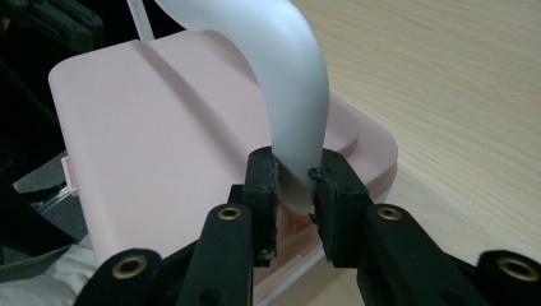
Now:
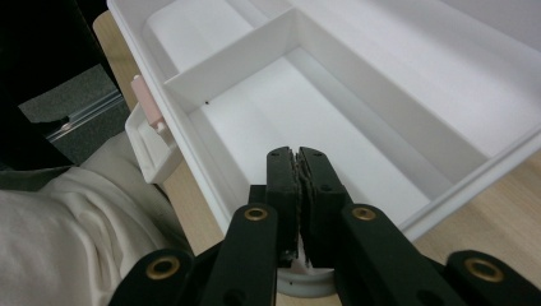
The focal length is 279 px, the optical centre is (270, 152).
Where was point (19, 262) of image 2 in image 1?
out of view
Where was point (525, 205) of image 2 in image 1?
hidden
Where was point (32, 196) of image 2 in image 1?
[40, 283]
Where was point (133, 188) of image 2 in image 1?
hidden
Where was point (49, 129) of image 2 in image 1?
[47, 195]
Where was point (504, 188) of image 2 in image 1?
hidden
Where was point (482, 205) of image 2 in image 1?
hidden
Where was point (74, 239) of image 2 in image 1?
out of view
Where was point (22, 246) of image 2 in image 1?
out of view
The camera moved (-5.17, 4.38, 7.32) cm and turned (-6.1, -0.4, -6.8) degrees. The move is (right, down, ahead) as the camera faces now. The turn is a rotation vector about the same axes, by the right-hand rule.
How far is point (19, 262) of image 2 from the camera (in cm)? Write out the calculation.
In image 1: out of view, so can't triangulate
Depth: about 21.3 cm
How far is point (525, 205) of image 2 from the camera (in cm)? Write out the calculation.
In image 1: hidden, so can't triangulate
Depth: about 18.7 cm
